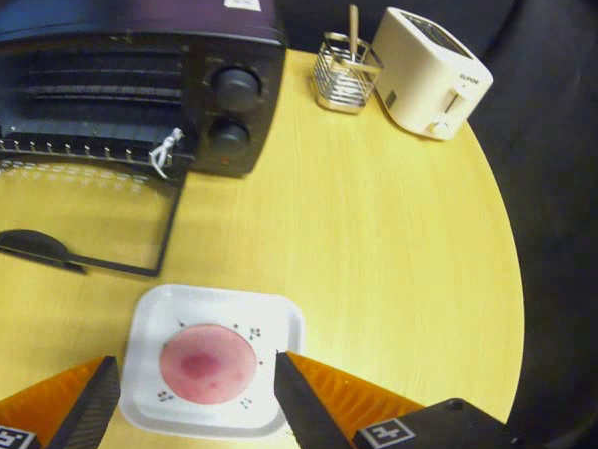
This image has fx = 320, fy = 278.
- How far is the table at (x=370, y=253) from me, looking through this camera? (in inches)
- 14.4 inches
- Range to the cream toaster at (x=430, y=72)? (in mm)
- 398 millimeters
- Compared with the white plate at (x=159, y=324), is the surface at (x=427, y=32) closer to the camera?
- no
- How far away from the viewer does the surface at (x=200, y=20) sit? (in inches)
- 7.4 inches
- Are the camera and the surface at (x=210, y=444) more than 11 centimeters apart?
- yes
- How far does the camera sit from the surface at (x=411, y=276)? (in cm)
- 36.3 centimeters
